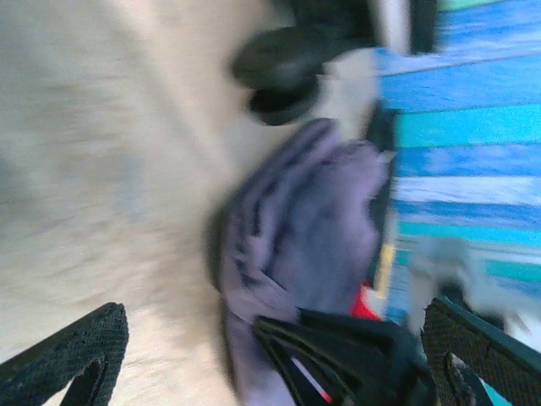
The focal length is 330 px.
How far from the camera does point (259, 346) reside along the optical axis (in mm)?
225

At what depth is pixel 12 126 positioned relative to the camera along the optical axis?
11.4 centimetres

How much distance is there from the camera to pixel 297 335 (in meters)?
0.185

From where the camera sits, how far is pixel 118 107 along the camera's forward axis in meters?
0.150

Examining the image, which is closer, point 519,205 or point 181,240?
point 181,240

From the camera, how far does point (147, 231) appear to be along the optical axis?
6.64 inches

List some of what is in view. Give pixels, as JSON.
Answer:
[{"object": "purple cloth", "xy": [313, 221]}]

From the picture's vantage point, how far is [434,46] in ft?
0.698

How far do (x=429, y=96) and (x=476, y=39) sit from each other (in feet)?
0.397

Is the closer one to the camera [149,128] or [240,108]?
[149,128]

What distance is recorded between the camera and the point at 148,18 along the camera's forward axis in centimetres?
16.1

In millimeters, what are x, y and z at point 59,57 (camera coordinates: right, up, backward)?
(-82, 57, -127)

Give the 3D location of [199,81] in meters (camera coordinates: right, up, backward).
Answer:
(-0.043, 0.073, -0.197)

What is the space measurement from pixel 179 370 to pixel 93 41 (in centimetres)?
17.8

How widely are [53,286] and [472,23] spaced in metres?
0.654

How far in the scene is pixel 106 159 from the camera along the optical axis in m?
0.146

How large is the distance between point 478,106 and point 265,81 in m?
0.594

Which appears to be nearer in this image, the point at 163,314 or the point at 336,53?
the point at 163,314
